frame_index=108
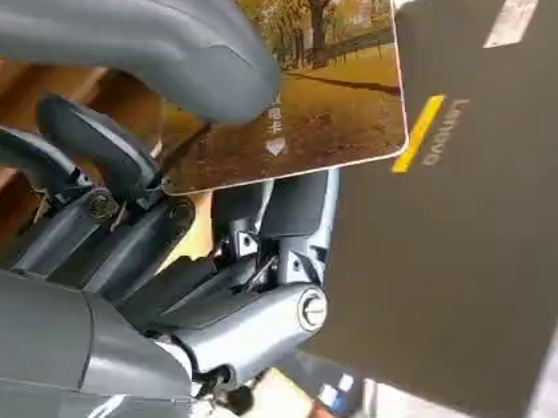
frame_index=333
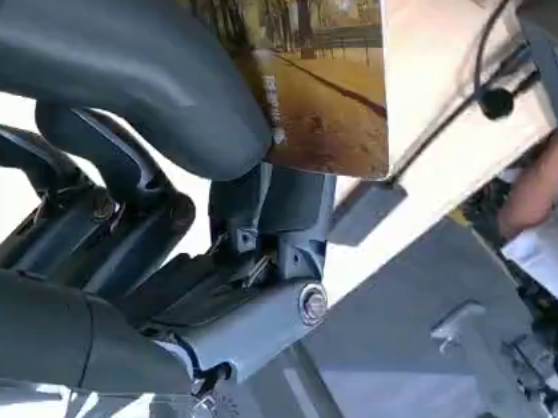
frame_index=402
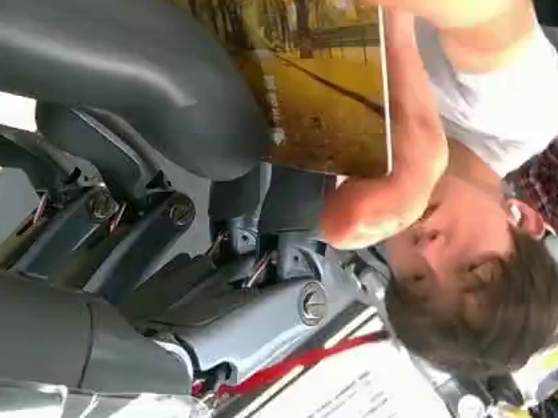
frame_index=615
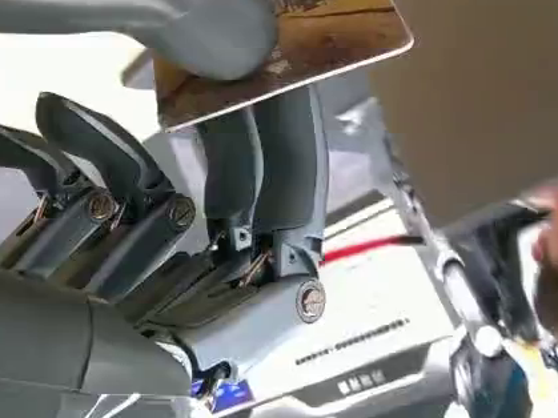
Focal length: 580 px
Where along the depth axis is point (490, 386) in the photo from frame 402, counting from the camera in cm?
184.3 centimetres.
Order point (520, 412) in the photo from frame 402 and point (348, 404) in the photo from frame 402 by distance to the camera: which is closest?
Point (520, 412) in the photo from frame 402.
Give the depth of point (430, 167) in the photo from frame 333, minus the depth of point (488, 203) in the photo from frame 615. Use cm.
25.0 centimetres.
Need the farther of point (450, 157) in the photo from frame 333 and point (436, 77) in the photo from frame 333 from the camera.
Point (450, 157) in the photo from frame 333.
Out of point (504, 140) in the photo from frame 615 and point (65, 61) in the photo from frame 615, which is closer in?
Point (504, 140) in the photo from frame 615.
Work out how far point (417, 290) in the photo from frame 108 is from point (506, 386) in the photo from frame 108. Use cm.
8.1 centimetres.
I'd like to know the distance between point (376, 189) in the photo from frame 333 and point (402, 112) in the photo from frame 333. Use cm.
7.1 centimetres.
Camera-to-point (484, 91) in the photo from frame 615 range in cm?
27.6 centimetres.
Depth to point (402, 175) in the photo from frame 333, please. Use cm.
49.5 centimetres.
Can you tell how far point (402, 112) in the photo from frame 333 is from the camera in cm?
43.6 centimetres.
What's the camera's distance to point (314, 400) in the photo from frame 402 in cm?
575.2 centimetres.
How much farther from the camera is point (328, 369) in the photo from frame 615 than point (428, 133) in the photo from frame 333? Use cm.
563.9 centimetres.
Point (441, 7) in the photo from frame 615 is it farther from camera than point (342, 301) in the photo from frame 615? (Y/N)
N.
